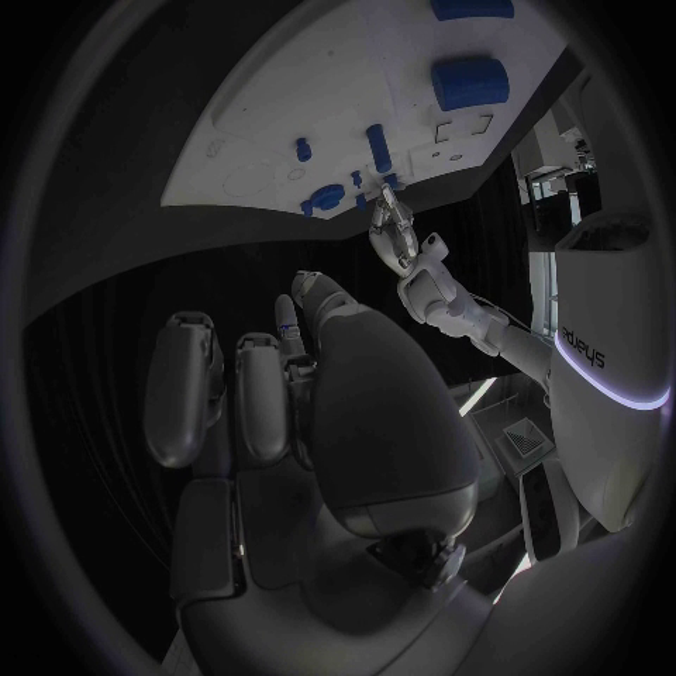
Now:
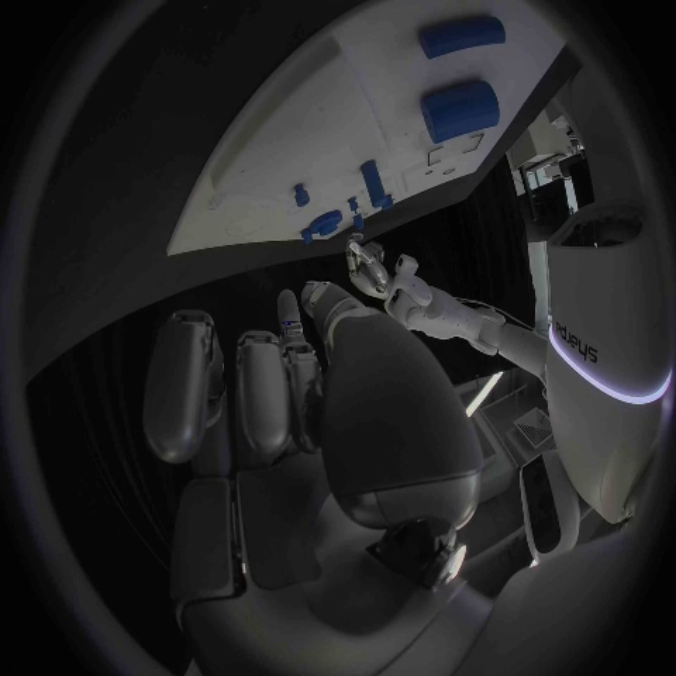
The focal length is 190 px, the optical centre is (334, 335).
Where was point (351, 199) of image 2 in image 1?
[355, 173]
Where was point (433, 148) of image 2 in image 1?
[441, 122]
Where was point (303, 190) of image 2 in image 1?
[306, 145]
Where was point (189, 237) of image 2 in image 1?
[184, 187]
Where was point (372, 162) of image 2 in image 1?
[379, 127]
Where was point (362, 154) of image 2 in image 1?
[369, 115]
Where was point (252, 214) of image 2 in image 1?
[252, 171]
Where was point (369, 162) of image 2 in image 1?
[376, 126]
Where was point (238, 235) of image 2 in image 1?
[236, 195]
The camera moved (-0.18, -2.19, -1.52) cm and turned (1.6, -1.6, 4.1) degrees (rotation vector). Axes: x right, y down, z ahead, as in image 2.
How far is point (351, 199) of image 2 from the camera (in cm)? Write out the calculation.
Match in image 1: (355, 173)
Lens distortion: too large to triangulate
Depth by eye: about 27.0 cm
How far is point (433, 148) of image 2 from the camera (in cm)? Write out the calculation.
Match in image 1: (441, 122)
Lens distortion: too large to triangulate
Depth by eye: about 14.3 cm
